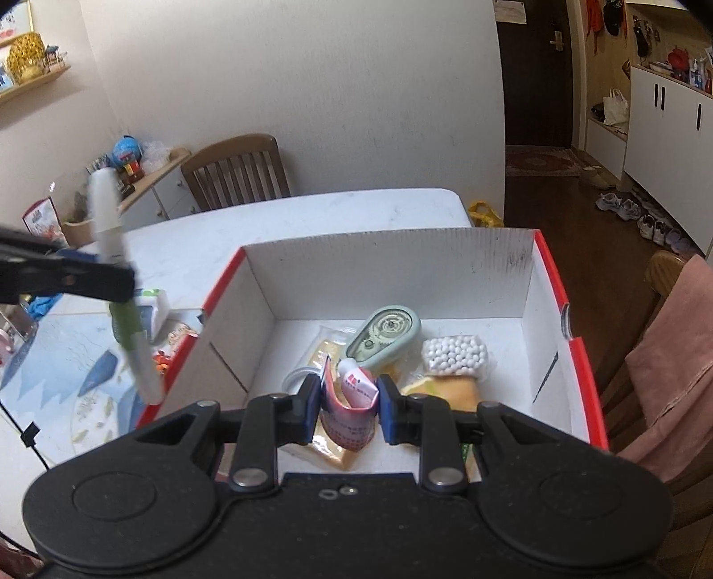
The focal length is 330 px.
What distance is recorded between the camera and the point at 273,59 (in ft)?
3.076

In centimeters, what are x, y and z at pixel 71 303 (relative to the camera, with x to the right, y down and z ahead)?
(-64.8, -0.4, 57.1)

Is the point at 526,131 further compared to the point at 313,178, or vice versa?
the point at 526,131

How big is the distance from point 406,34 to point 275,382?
45.21 inches

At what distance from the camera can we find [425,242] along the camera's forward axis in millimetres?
274

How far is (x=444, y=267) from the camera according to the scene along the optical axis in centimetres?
28.7

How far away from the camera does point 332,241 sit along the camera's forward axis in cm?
29.1

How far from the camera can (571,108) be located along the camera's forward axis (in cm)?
199.7

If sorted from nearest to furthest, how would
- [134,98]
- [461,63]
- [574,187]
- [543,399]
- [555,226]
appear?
[543,399] < [461,63] < [134,98] < [555,226] < [574,187]

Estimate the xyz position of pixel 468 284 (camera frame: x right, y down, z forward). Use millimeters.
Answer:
(109, -18, 294)

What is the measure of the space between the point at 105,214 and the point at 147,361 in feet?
0.286

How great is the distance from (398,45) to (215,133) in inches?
31.38

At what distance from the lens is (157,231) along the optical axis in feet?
2.283

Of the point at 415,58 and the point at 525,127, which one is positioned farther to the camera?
the point at 525,127

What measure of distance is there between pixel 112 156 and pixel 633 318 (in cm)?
179.3

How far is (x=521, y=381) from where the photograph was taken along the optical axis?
0.261 meters

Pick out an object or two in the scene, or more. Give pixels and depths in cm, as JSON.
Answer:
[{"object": "pink sachet", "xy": [350, 414], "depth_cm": 12.3}, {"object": "red-edged box", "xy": [553, 276], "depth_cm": 20.3}]

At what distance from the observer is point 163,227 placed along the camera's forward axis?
69.8 centimetres
